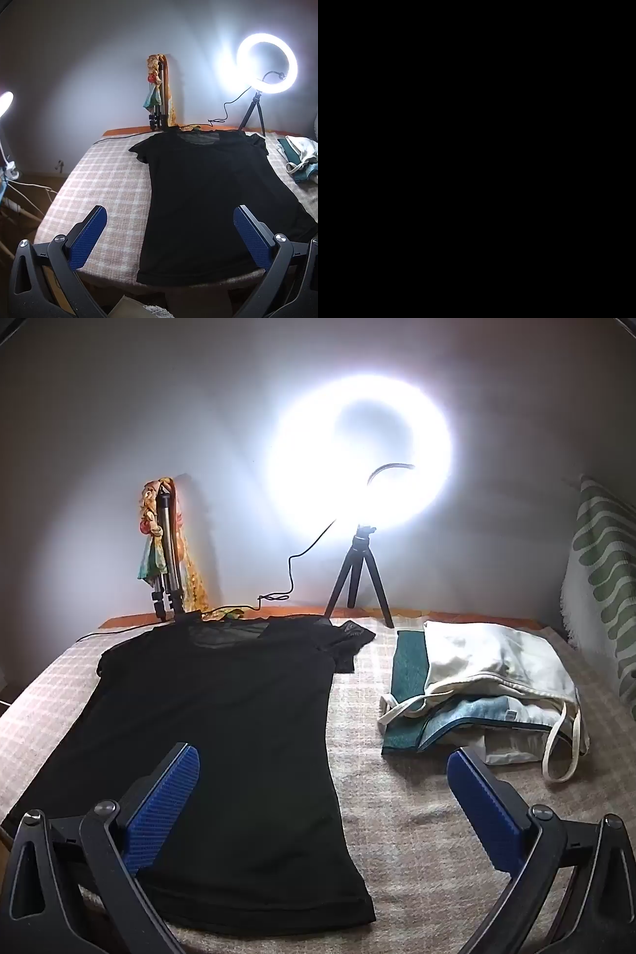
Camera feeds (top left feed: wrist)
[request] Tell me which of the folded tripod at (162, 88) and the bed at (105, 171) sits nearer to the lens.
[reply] The bed
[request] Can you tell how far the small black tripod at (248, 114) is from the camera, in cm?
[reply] 55.7 cm
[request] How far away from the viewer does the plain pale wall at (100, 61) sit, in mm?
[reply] 545 mm
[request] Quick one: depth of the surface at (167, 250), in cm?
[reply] 23.0 cm
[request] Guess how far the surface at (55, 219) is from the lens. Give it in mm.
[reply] 306 mm
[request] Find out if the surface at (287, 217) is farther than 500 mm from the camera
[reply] Nope
